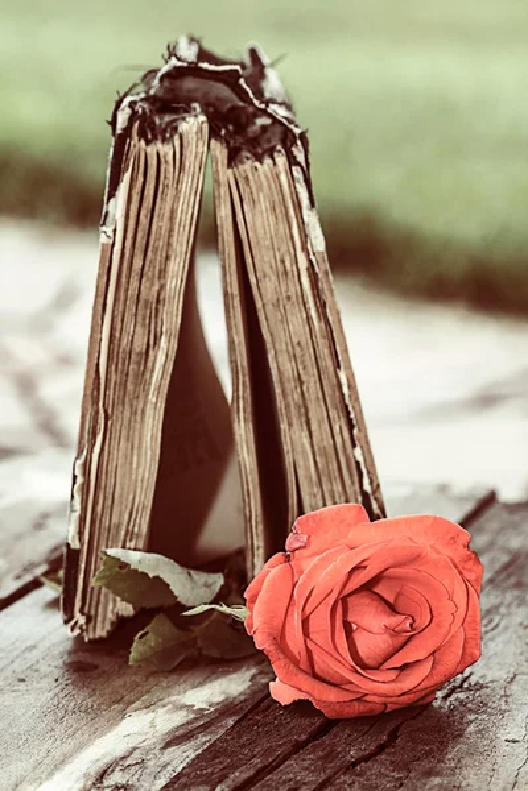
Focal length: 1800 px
Checking: how far is the green leaf seen at (155, 579) from the open book seen at (168, 353) (cm)? Roughly is fine. Number only.
6
need distance point (135, 127) to the red rose seen at (367, 611)
(in cm) Roughly is fine. Number only.
14
What's the spatial distance between point (90, 659) and the rose petal seen at (427, 535) (cm)? Roughly is fine. Number only.
10
